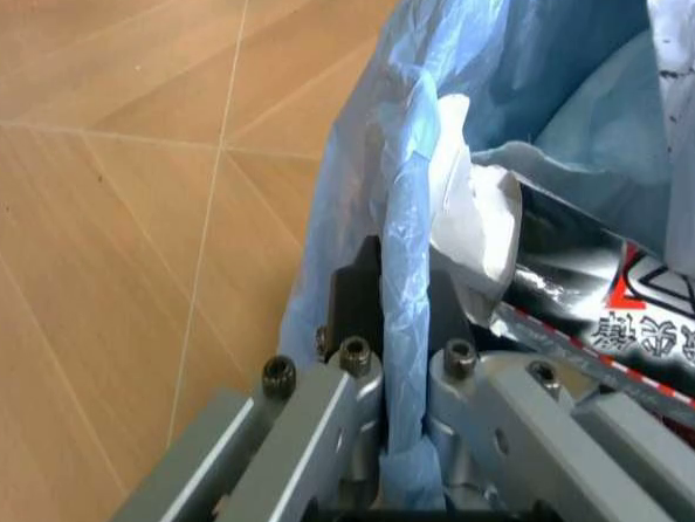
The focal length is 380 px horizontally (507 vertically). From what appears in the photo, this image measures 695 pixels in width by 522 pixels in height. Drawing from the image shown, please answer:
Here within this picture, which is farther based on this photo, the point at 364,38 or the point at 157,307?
the point at 364,38

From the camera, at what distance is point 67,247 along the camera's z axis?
484 mm

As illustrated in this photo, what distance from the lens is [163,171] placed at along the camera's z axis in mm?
547

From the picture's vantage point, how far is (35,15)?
637mm

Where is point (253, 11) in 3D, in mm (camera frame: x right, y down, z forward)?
(-177, -353, 715)

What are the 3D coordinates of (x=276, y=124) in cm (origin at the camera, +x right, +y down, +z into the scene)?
(-11.3, -16.4, 61.1)

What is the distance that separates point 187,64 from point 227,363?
15.72 inches

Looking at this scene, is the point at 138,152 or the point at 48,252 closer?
the point at 48,252

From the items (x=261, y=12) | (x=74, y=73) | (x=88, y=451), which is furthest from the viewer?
(x=261, y=12)

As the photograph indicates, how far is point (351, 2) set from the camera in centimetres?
77.1

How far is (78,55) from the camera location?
2.012 ft

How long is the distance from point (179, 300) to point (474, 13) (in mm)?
445

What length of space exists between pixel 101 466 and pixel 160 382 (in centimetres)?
8.1

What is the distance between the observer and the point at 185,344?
45.9 centimetres

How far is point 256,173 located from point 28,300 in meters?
0.30

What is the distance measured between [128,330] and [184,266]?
0.09 m

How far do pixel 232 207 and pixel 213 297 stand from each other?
4.21 inches

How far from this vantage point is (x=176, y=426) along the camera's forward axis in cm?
42.0

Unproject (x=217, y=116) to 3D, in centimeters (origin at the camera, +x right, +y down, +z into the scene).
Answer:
(-20.5, -17.1, 60.0)

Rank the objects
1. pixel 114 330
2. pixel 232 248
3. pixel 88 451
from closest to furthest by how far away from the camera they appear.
pixel 88 451
pixel 114 330
pixel 232 248

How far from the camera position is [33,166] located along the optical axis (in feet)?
1.72

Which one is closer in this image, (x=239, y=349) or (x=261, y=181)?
(x=239, y=349)

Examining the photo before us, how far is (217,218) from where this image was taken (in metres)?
0.53
